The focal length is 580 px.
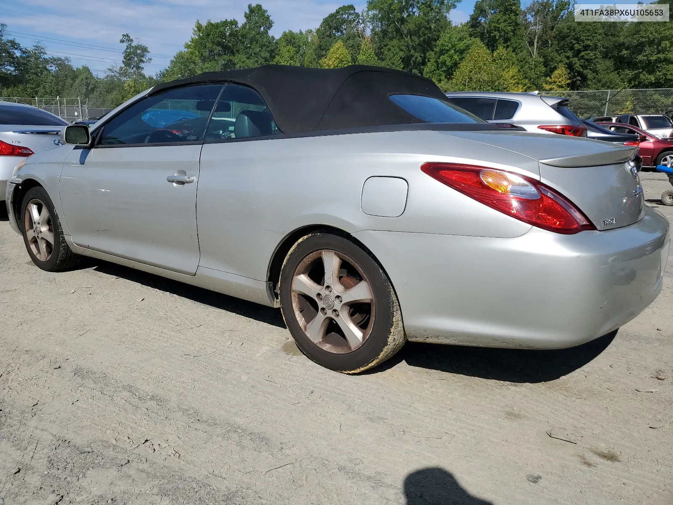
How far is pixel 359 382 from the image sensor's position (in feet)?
9.57

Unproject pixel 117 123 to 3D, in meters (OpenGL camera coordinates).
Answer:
(-1.58, 0.93, -4.21)

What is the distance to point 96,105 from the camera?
77.9 metres

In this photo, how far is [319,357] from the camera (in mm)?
3031

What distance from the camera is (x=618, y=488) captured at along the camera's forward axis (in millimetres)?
2082

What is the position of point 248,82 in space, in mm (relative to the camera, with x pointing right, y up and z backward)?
(-518, 1003, -3457)

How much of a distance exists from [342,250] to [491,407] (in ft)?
3.28

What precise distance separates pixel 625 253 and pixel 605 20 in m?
66.3

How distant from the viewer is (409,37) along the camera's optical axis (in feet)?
250

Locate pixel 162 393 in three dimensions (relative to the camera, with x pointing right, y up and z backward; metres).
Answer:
(-0.83, -0.67, -2.79)

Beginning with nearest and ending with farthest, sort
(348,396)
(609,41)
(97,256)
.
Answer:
(348,396)
(97,256)
(609,41)

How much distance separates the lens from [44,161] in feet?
15.3

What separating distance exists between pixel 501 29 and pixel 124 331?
255ft

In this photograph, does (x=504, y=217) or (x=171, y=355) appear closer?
(x=504, y=217)

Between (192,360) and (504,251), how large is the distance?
1.77 metres

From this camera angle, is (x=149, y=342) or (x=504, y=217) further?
(x=149, y=342)

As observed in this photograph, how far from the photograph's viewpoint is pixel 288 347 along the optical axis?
335cm

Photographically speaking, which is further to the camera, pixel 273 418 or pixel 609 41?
pixel 609 41

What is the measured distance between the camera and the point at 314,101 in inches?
126

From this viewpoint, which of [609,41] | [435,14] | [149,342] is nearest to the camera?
[149,342]

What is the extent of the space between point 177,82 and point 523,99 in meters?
6.23

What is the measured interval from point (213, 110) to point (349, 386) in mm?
1875

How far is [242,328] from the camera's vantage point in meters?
3.67
